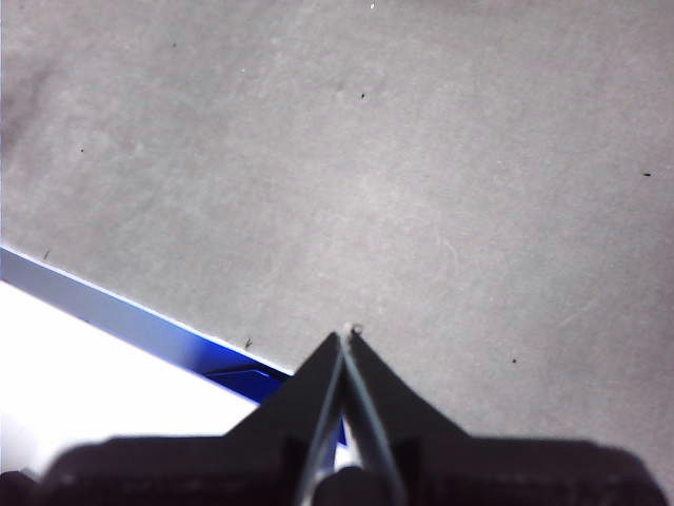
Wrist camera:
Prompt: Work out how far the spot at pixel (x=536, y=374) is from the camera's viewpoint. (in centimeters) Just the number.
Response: 34.9

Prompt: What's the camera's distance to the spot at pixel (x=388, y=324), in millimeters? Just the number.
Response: 377

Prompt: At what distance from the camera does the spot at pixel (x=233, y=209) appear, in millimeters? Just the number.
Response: 430

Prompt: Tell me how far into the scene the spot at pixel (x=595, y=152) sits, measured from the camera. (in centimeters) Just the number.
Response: 39.2

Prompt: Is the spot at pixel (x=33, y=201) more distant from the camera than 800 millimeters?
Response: no

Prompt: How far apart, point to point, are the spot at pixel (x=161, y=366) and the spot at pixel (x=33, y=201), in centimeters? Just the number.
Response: 21.6

